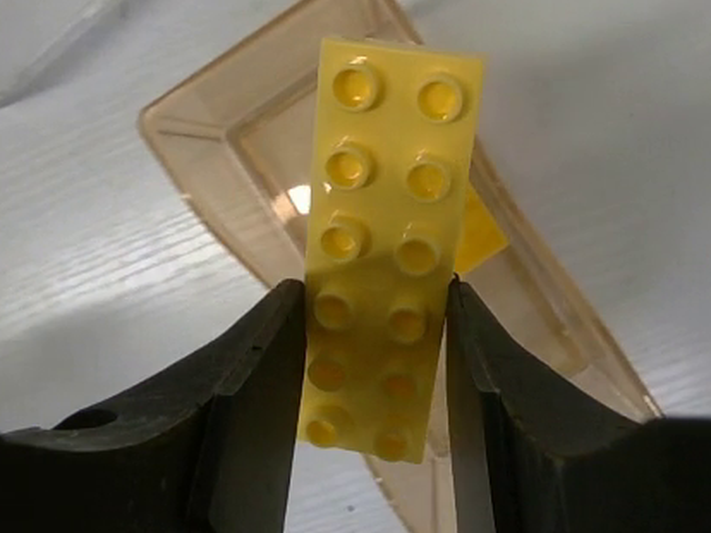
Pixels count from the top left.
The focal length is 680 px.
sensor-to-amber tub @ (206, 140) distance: 23.8 cm
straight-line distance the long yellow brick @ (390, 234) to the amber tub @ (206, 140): 12.3 cm
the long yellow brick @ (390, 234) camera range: 13.7 cm
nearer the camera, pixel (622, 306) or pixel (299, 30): pixel (299, 30)
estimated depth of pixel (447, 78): 12.4 cm
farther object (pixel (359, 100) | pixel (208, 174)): pixel (208, 174)
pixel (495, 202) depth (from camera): 23.6 cm
